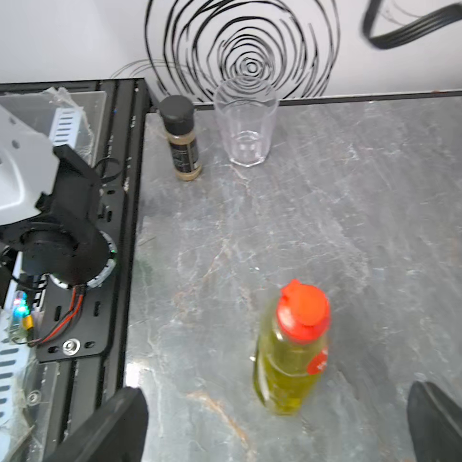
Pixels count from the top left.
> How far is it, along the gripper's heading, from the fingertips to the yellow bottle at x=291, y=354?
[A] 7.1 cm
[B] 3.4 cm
A
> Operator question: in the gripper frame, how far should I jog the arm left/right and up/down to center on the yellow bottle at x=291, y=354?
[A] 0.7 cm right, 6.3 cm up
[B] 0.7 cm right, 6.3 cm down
B
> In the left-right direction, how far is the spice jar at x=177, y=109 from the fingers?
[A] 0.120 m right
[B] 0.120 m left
B
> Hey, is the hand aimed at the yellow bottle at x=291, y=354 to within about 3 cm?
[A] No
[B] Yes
A
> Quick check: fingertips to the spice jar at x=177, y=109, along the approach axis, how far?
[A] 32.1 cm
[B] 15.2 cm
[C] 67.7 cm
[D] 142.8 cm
A
